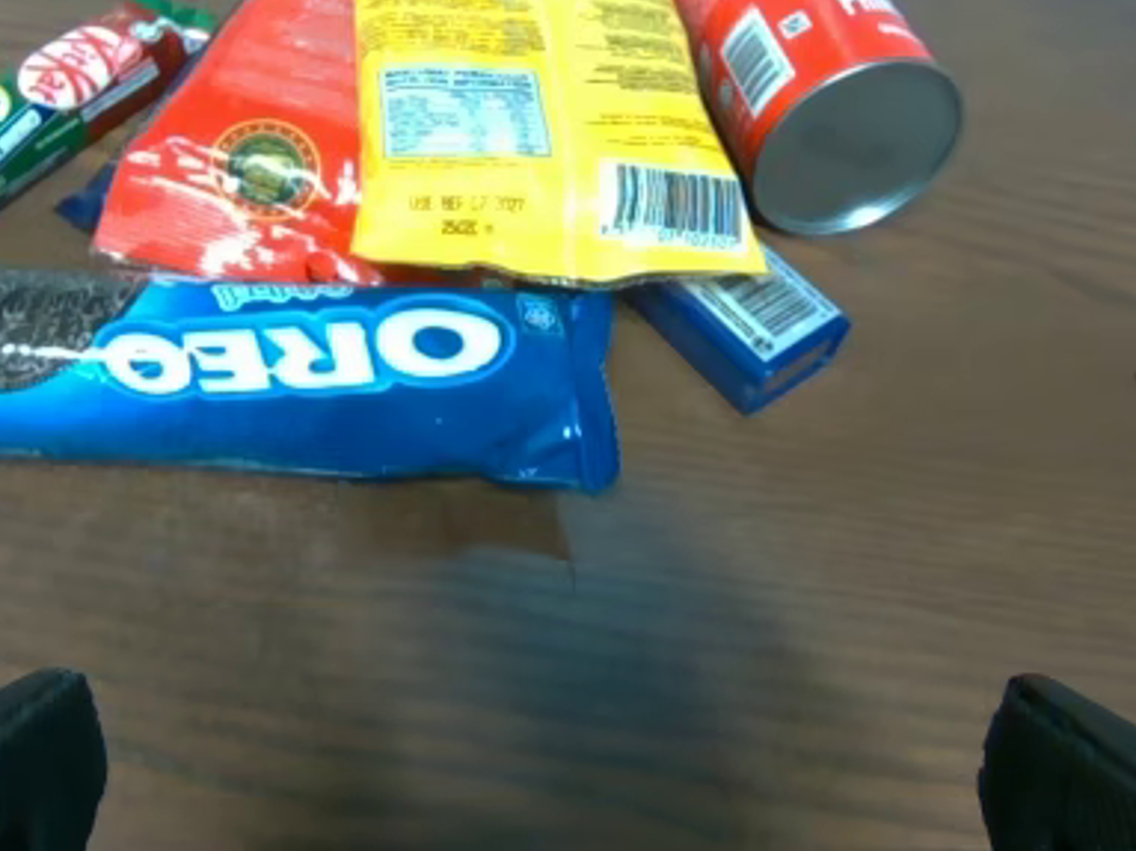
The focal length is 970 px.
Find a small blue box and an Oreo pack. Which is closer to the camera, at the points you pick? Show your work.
Small blue box: at (748, 333), depth ≈ 26.3 cm
Oreo pack: at (200, 369), depth ≈ 21.0 cm
Depths: 21.0 < 26.3
Closer: Oreo pack
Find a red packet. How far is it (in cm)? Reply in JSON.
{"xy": [247, 146], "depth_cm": 26.1}
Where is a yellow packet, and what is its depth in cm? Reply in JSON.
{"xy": [514, 54], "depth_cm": 26.3}
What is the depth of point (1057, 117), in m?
0.400
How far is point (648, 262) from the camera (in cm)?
24.5
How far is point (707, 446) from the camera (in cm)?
26.7
